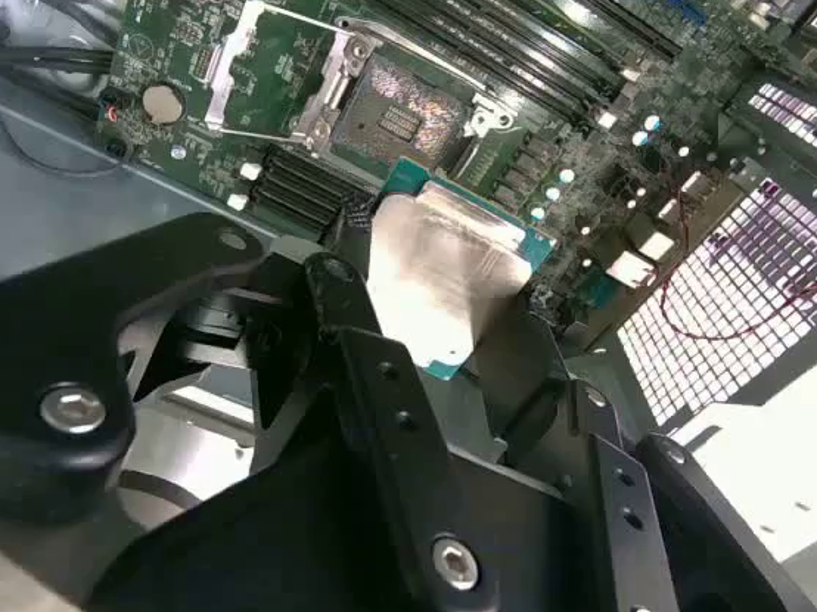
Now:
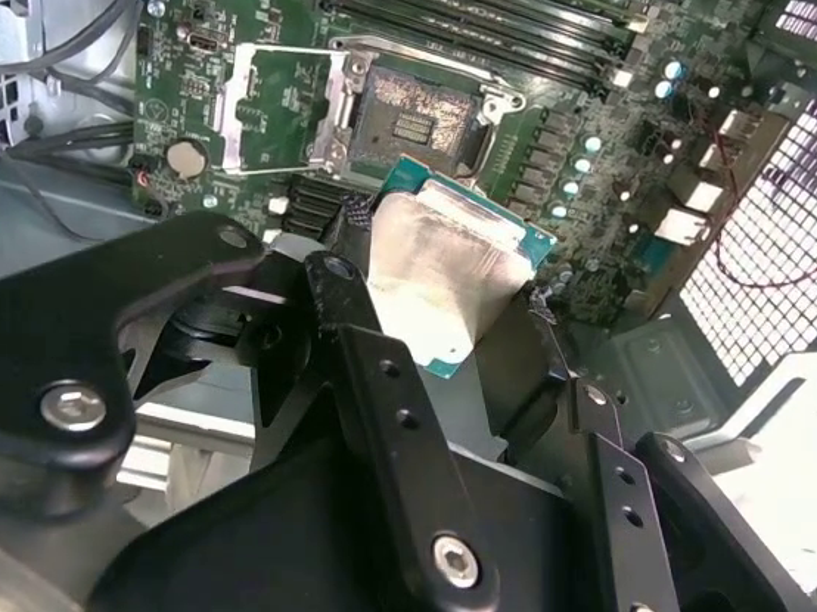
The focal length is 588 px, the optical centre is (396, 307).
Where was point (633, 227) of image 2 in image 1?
[586, 262]
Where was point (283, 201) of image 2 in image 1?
[256, 168]
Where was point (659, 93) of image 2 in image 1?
[636, 141]
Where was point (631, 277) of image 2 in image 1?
[575, 309]
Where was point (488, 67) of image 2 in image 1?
[485, 80]
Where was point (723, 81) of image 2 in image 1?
[692, 143]
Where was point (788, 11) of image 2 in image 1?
[761, 92]
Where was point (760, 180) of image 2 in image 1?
[708, 241]
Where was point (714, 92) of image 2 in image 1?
[684, 151]
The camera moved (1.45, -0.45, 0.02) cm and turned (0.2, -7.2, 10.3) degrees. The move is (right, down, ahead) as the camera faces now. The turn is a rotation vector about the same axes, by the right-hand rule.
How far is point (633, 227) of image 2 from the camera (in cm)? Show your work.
Same point in image 1: (586, 262)
Lens distortion: small
With the camera's turn undone = (586, 262) rotated by (-0.2, 7.2, -10.3) degrees = (659, 220)
Shift in x = 659 - 633 = 26 px
Pixels from centre = 659 - 396 = 263 px
Depth = (focal length × move right - pixels from centre × move ahead) / shift = (588 × 1.45 - 263 × 0.02) / 26 = (852.6 - 5.26) / 26 = 847.34 / 26 = 32.6 cm
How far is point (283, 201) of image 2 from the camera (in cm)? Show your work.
Same point in image 1: (256, 168)
Lens distortion: small
With the camera's turn undone = (256, 168) rotated by (-0.2, 7.2, -10.3) degrees = (310, 194)
Shift in x = 310 - 283 = 27 px
Pixels from centre = 310 - 396 = -86 px
Depth = (focal length × move right - pixels from centre × move ahead) / shift = (588 × 1.45 - (-86) × 0.02) / 27 = (852.6 - (-1.72)) / 27 = 854.32 / 27 = 31.6 cm
